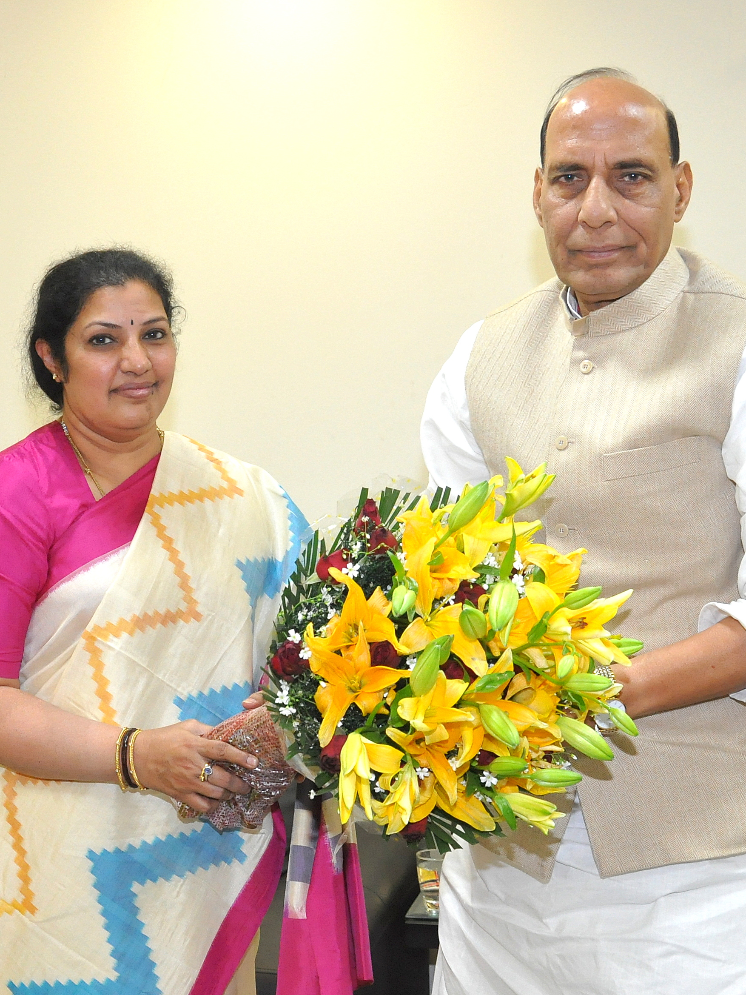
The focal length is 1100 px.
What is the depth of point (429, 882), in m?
2.447
